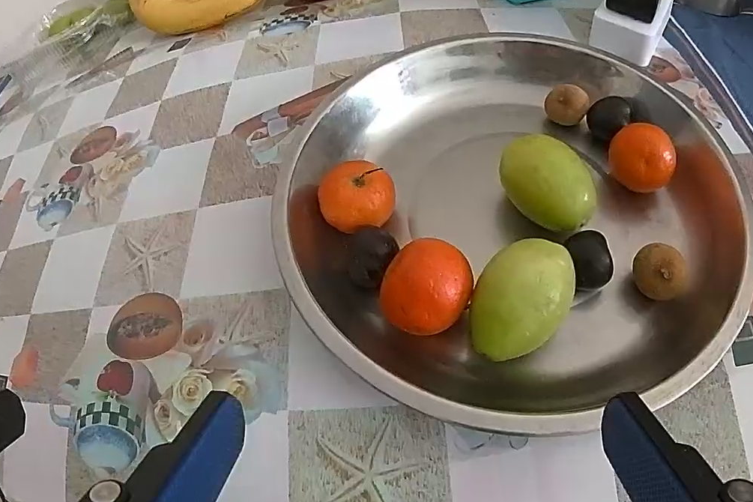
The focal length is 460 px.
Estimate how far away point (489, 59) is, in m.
0.263
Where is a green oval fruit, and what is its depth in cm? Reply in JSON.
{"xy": [524, 307], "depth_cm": 16.8}
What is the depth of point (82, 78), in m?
0.365
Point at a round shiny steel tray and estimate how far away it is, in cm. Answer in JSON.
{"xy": [741, 232], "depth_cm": 17.6}
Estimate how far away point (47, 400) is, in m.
0.192
